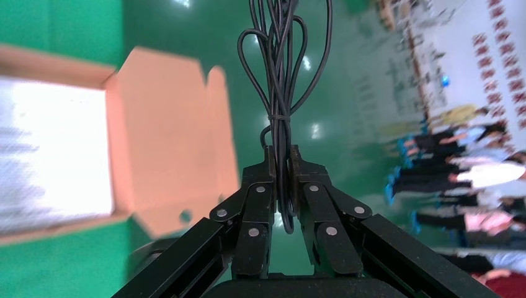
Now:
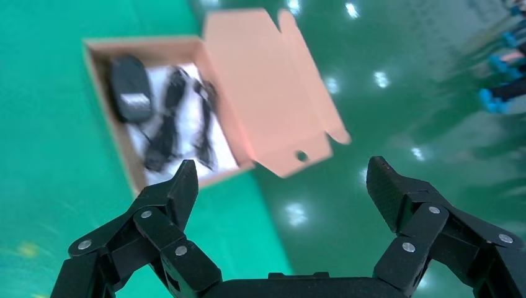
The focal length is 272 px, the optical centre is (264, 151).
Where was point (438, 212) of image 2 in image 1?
on the gripper
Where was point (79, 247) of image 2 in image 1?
on the gripper
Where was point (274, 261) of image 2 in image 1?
out of view
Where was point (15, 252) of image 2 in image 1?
out of view
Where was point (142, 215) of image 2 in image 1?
on the gripper
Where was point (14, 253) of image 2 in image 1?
out of view
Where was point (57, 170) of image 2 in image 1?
out of view
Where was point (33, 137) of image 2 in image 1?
out of view
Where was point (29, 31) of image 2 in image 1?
out of view
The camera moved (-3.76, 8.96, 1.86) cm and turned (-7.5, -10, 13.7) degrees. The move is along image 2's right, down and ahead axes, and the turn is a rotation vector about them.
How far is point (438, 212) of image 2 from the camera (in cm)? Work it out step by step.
Match in image 1: it moves with the camera, so can't triangulate
Depth by eye ≈ 9.7 cm
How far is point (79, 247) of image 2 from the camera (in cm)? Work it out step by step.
Match in image 1: it moves with the camera, so can't triangulate
Depth by eye ≈ 8.6 cm
